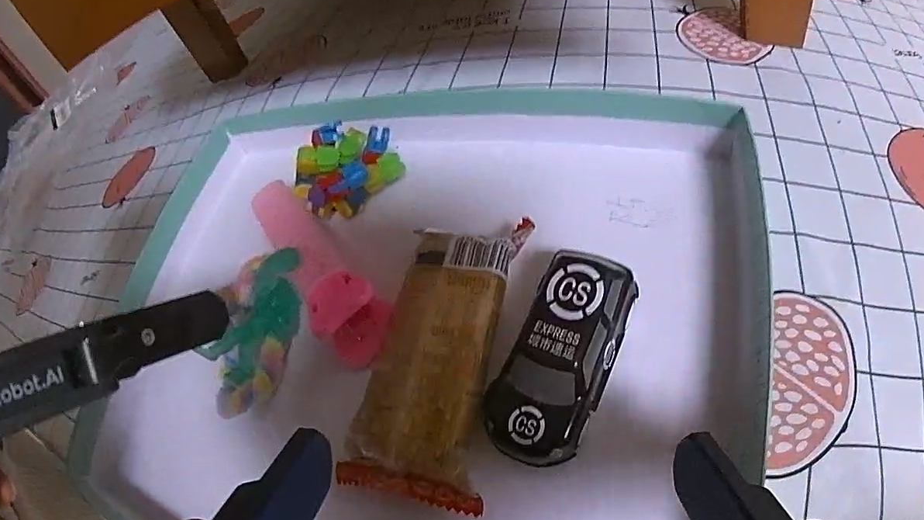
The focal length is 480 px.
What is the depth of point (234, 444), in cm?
18.4
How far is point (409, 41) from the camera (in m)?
0.296
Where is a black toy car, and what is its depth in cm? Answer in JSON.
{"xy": [548, 389], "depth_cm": 14.3}
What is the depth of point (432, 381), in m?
0.152
